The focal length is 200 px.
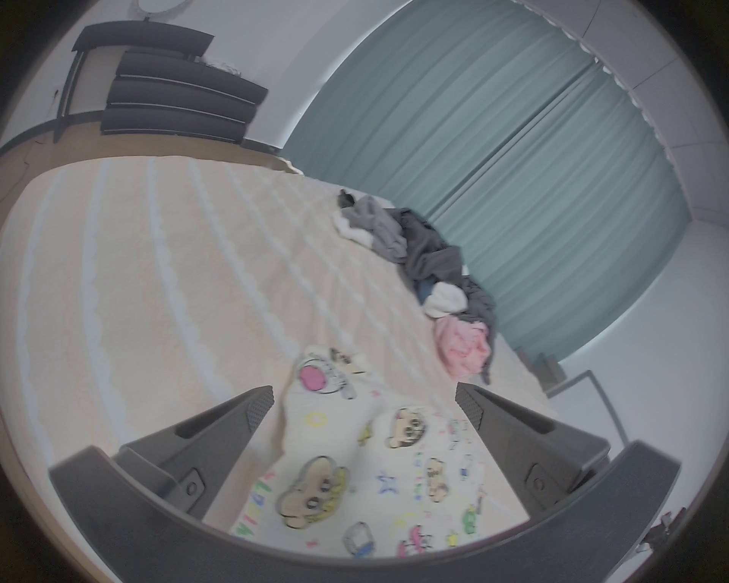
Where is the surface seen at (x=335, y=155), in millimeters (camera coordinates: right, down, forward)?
(-250, -1182, 1488)

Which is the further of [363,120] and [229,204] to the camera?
[363,120]

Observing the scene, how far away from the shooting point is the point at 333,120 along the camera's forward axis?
136.8 cm

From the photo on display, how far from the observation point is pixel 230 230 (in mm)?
221

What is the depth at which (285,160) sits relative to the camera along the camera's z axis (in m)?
1.744

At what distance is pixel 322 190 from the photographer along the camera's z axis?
1.825ft

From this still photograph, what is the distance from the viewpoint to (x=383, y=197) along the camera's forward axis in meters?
1.465

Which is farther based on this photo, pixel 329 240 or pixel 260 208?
pixel 329 240

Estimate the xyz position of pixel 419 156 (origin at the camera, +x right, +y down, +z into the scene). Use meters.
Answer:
(0.409, -0.995, 1.252)

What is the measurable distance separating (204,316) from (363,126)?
179.8cm

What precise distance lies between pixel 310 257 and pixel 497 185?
147.4cm

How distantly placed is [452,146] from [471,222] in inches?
22.79

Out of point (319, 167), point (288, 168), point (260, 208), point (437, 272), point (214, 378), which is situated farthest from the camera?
point (288, 168)

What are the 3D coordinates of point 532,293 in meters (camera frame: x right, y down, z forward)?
(1.292, 0.016, 1.221)

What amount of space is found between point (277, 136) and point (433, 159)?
146.0cm

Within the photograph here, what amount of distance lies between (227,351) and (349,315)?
0.561ft

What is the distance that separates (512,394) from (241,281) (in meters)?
0.918

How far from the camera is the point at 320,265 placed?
310 mm

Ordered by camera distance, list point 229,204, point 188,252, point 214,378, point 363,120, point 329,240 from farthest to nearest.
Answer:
point 363,120
point 329,240
point 229,204
point 188,252
point 214,378

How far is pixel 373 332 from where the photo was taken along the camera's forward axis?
0.969 ft

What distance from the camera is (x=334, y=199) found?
21.97 inches

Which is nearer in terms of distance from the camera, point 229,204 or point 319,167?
point 229,204

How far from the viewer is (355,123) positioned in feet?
4.331
